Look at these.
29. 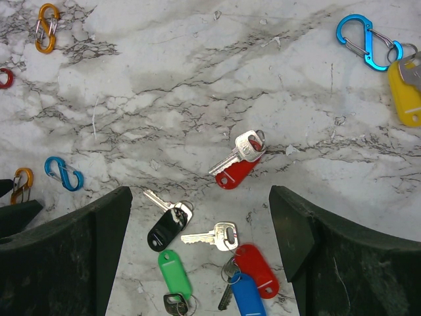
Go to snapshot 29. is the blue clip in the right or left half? left
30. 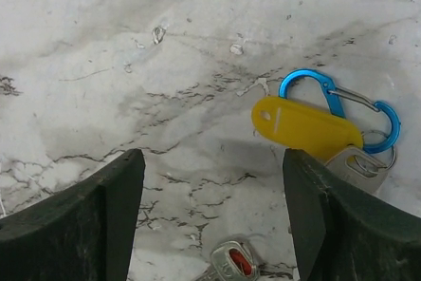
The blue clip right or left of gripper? right
